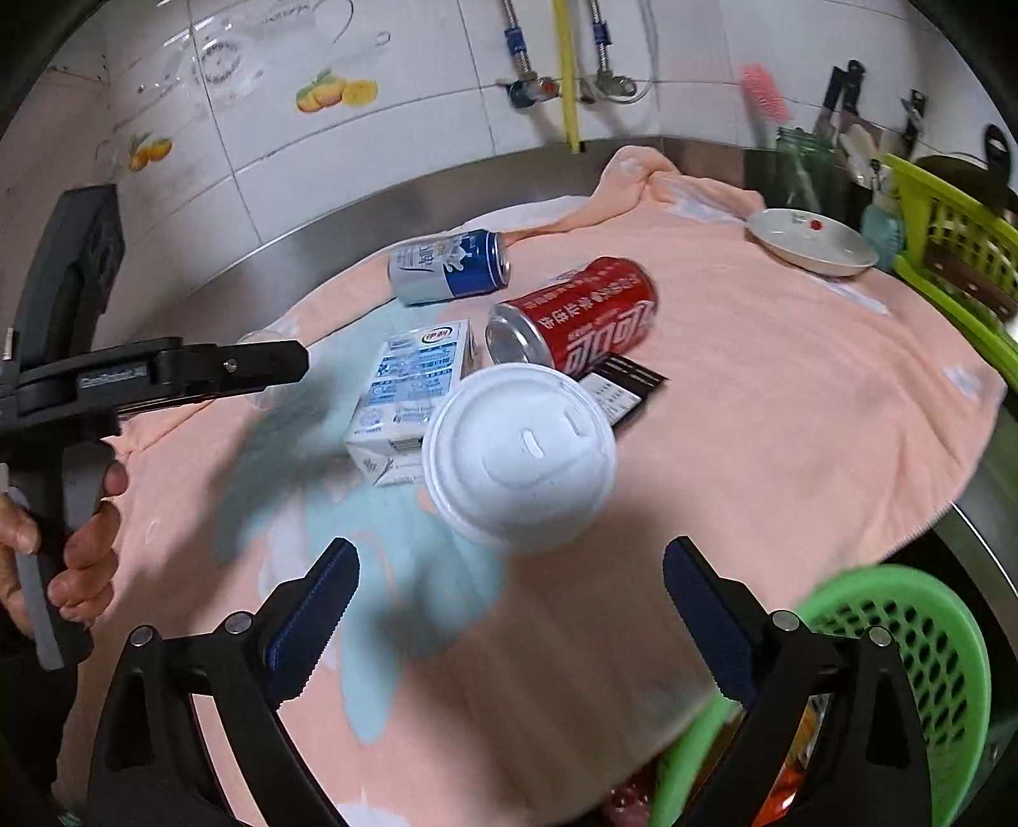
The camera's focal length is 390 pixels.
[request] Would you mind estimating how wide the can at (x=567, y=322) is?
A: 3 centimeters
B: 5 centimeters
[reply] B
[request] How far apart, point to point, are the can at (x=567, y=322) and the white plate at (x=814, y=242)?
A: 24 centimeters
B: 14 centimeters
C: 43 centimeters
[reply] C
